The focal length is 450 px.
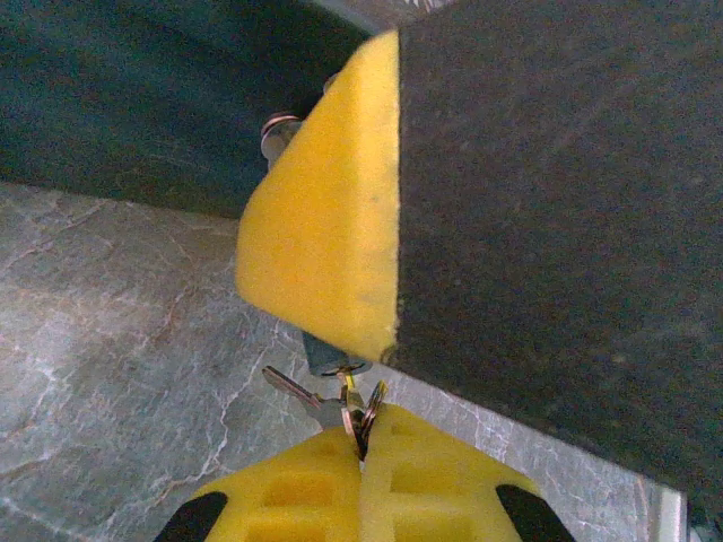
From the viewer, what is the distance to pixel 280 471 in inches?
2.79

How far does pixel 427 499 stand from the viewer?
61 mm

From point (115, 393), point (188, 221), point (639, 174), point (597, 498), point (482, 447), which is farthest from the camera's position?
point (597, 498)

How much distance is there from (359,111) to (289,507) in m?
0.05

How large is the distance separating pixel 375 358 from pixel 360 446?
0.139 feet

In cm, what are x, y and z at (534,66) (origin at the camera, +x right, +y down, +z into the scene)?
(1.5, -1.7, 3.6)

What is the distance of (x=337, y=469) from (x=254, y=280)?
32 mm

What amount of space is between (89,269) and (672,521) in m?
0.34

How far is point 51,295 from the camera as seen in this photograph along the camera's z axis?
0.09m

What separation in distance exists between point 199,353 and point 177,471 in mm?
27

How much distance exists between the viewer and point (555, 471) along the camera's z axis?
0.20m

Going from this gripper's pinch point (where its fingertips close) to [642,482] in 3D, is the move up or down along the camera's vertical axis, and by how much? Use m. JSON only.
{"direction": "down", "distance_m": 0.086}

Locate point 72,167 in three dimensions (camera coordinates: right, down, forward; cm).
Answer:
(-6.4, -2.3, 9.9)

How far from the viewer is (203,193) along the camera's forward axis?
0.12 meters

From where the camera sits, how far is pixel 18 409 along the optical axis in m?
0.09

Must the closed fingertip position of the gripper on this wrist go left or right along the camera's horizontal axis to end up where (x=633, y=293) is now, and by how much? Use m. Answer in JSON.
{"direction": "right", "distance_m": 0.021}

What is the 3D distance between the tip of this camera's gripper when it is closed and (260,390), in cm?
3.7

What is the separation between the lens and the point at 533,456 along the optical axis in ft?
0.63

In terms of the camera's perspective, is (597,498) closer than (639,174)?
No

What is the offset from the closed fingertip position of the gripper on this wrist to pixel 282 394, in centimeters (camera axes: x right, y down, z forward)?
(-2.1, -0.1, 2.9)

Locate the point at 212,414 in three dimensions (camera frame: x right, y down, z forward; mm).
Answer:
(-35, 35, 109)

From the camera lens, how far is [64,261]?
98 mm

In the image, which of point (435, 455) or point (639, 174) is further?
point (435, 455)

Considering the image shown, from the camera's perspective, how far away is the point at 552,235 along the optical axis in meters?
0.04

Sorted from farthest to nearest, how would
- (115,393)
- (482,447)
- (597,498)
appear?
(597,498) > (482,447) > (115,393)

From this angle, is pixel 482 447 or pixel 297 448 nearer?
pixel 297 448
